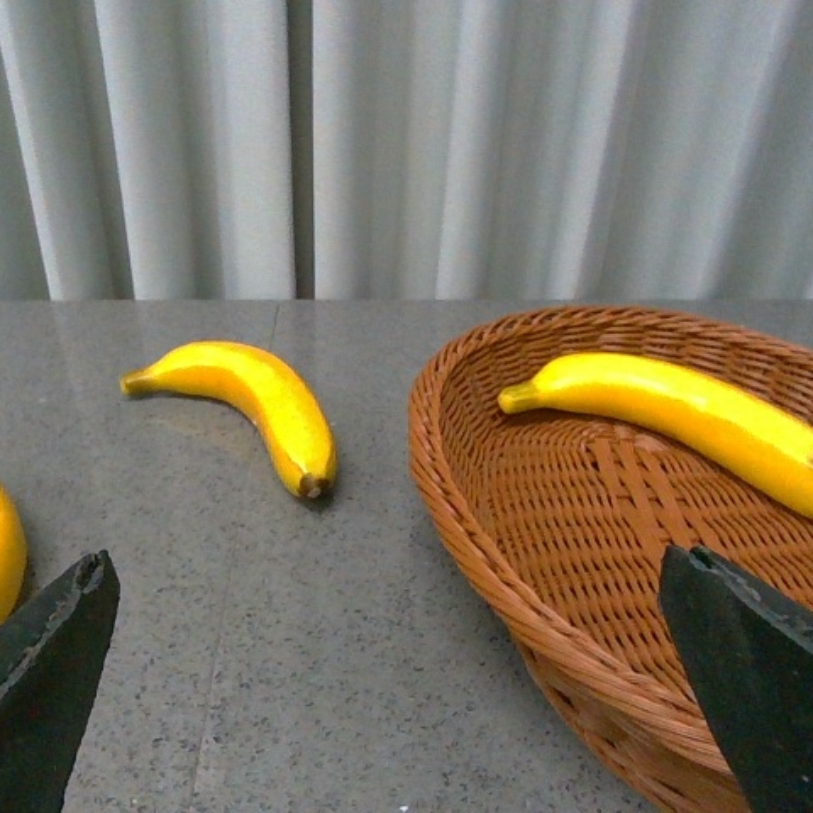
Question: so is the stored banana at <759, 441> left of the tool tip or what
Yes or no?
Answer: No.

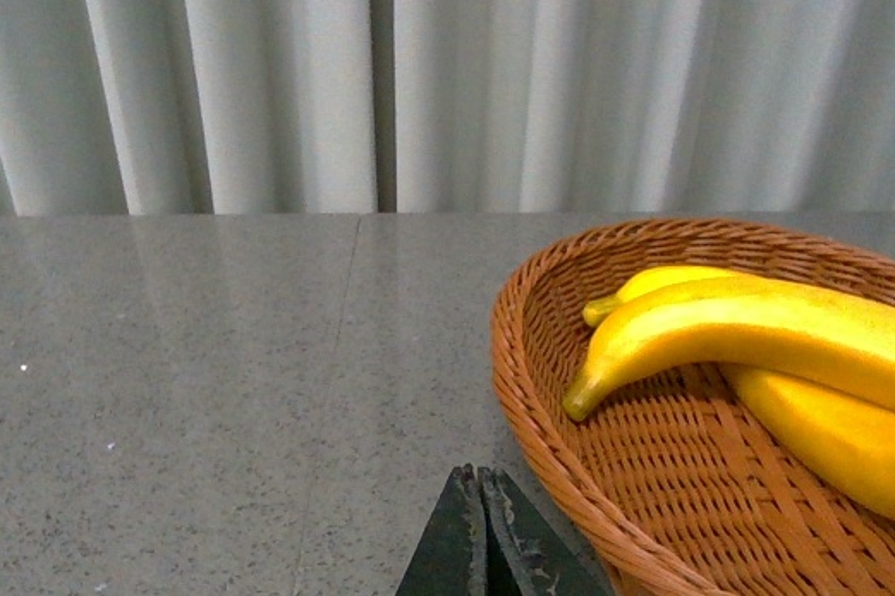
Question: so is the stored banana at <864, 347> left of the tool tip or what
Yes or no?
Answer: No.

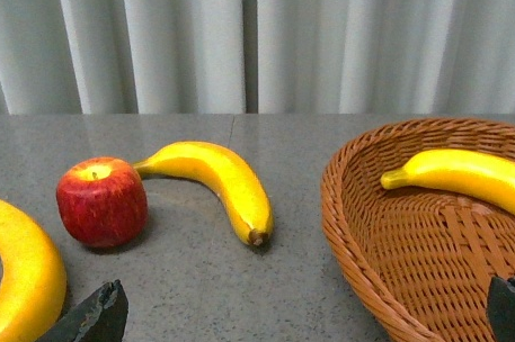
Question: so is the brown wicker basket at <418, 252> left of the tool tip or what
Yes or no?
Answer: No.

